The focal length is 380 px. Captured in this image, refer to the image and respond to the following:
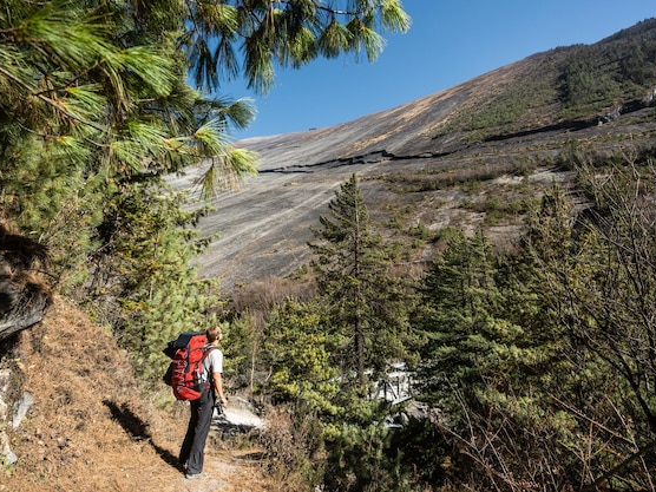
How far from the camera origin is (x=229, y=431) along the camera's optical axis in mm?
7507

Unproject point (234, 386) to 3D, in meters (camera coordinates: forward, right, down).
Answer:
(16.83, -4.09, 6.15)

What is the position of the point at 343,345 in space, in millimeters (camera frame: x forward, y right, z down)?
(10866, 469, 2830)

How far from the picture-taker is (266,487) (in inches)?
160

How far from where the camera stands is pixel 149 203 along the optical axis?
268 inches

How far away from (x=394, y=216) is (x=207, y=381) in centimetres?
2616

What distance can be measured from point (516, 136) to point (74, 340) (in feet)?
144

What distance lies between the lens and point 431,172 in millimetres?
36569

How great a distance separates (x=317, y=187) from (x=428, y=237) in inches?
695

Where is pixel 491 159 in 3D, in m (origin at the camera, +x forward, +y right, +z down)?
(35.09, 15.30, -8.05)

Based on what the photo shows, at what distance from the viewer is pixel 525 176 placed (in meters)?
29.2

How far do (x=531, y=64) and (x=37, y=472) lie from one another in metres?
82.0

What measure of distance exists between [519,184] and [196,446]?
29.5 metres

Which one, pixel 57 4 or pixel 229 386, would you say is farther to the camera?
pixel 229 386

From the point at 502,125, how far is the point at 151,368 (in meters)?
46.6

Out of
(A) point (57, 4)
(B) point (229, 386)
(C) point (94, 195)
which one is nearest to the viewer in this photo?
(A) point (57, 4)

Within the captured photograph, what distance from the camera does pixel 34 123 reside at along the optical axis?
1.81 metres

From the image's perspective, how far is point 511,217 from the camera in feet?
77.5

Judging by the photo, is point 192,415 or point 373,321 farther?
point 373,321

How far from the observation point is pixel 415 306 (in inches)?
575

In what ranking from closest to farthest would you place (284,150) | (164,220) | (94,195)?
(94,195)
(164,220)
(284,150)

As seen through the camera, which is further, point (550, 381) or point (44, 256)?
point (550, 381)

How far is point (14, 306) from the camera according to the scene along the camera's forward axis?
3.09 m
